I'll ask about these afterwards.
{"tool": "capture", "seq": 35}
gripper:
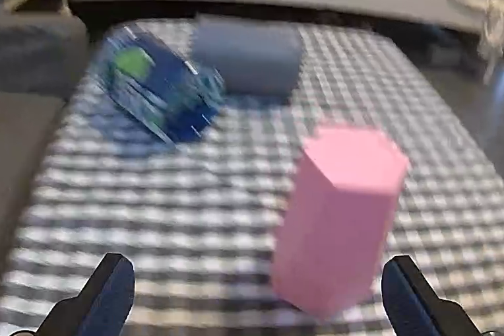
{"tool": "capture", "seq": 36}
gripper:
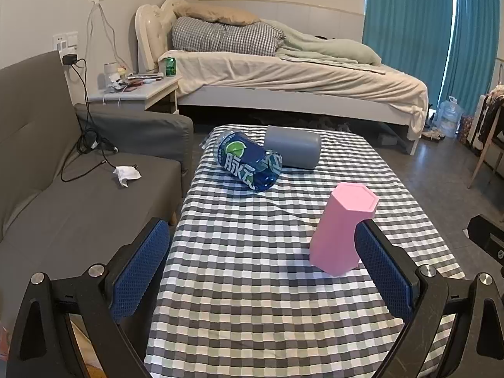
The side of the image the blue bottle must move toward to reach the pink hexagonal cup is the right.
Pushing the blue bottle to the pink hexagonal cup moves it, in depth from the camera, closer
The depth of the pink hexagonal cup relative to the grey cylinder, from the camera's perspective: closer.
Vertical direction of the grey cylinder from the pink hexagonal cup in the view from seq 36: up
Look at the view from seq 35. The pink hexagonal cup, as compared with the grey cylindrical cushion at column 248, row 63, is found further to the right in the image.
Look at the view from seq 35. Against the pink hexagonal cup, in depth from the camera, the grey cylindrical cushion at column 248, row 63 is farther.
